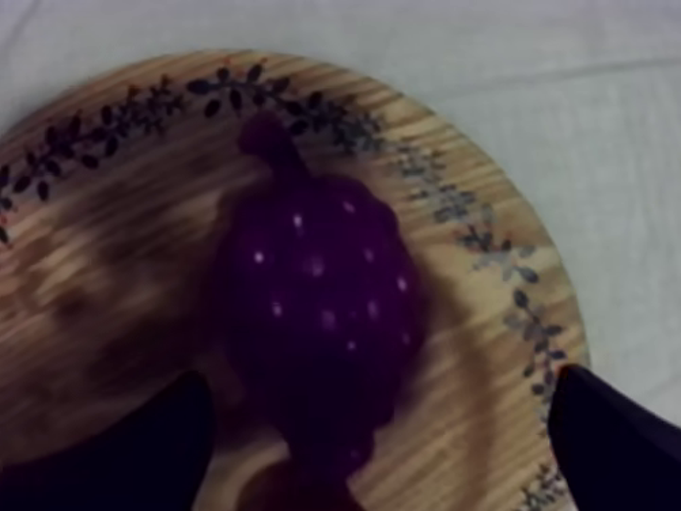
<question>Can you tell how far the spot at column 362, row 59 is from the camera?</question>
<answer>~212 millimetres.</answer>
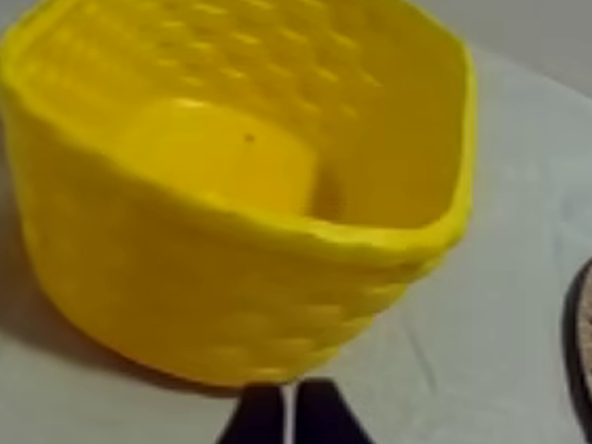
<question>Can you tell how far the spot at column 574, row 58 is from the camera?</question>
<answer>~696 millimetres.</answer>
